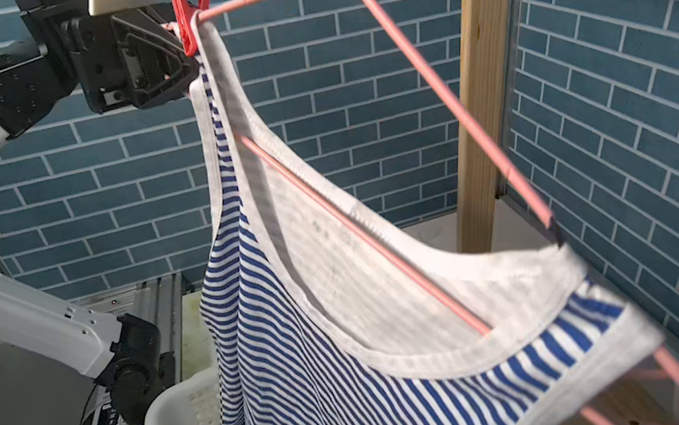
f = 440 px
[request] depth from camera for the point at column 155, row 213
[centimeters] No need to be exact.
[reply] Roughly 84 cm
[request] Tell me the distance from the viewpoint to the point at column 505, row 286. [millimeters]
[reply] Roughly 170 mm
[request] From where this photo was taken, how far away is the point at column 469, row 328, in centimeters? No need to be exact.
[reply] Roughly 19 cm
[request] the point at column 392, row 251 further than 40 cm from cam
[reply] Nope
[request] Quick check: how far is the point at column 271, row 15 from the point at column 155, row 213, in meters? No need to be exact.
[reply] Roughly 0.40 m
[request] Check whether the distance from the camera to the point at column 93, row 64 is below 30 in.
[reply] Yep
